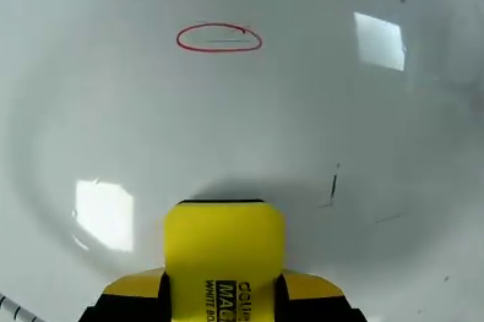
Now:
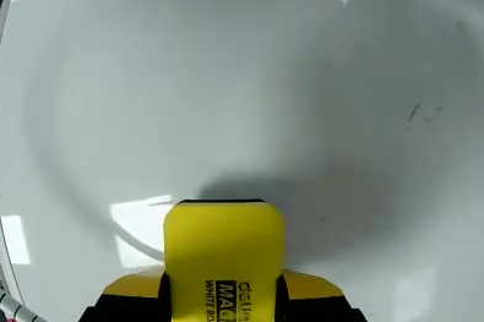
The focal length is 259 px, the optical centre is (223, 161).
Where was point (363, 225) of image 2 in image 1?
out of view
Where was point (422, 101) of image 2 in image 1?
hidden
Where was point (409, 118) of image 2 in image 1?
hidden
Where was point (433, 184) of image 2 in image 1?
out of view
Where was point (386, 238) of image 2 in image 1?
out of view
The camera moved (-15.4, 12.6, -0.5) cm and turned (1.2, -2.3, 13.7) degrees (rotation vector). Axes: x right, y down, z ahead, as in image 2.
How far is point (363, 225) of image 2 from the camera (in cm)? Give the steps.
Same point in image 1: out of view, so can't triangulate
Depth by eye ~ 13.9 cm
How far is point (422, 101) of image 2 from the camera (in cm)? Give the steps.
Same point in image 1: hidden, so can't triangulate
Depth by eye ~ 13.9 cm
